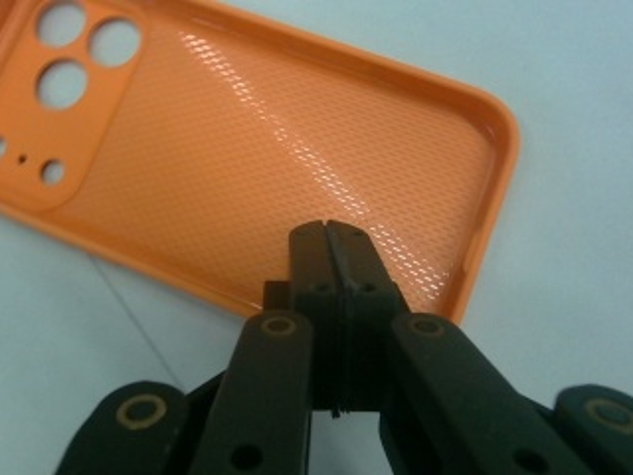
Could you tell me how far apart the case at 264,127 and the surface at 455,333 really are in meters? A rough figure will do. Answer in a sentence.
The surface at 455,333 lies at a distance from the case at 264,127 of about 0.08 m.
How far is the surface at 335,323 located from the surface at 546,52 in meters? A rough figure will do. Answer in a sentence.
The direct distance between the surface at 335,323 and the surface at 546,52 works out to 0.10 m.
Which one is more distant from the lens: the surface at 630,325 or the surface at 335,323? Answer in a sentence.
Looking at the surface at 630,325 and the surface at 335,323, the one further back is the surface at 630,325.
